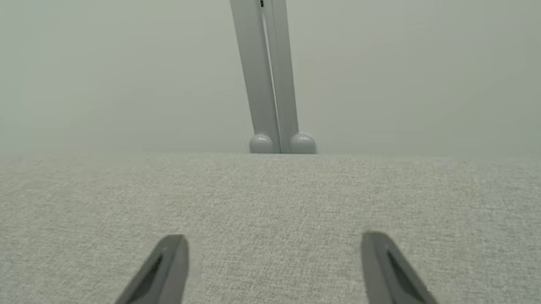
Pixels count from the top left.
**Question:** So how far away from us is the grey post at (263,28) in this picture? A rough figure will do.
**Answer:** Roughly 0.62 meters.

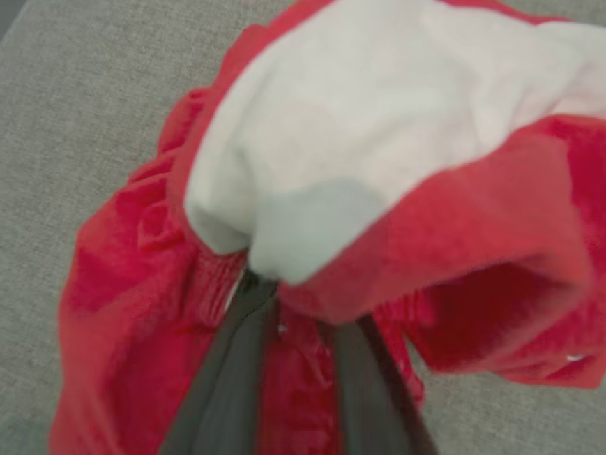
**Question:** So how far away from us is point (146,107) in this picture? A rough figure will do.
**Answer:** Roughly 0.12 meters.

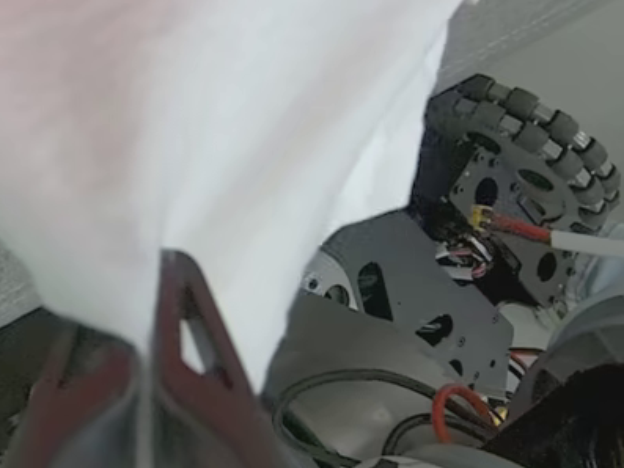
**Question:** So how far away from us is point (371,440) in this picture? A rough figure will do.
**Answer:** Roughly 0.42 meters.

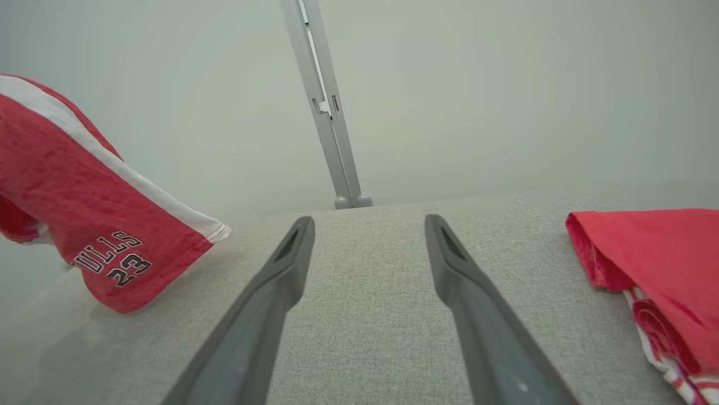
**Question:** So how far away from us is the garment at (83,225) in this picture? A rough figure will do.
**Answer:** Roughly 0.26 meters.

